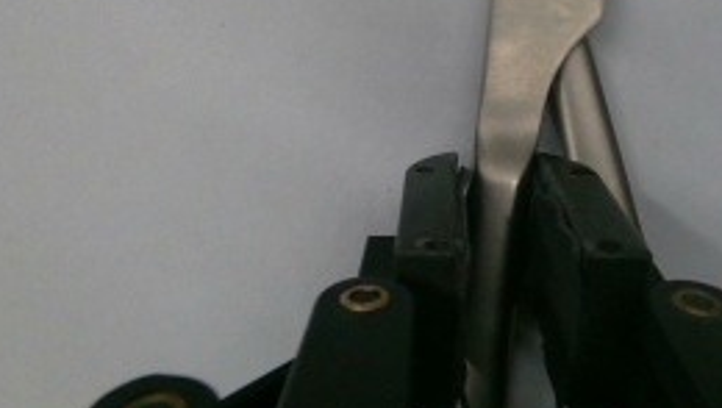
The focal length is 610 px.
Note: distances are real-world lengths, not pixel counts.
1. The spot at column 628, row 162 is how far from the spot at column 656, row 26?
29 mm
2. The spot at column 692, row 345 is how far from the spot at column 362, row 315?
34 mm
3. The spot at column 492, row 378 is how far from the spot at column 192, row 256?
60 mm
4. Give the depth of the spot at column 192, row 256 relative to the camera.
116 mm
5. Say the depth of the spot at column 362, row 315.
67 mm
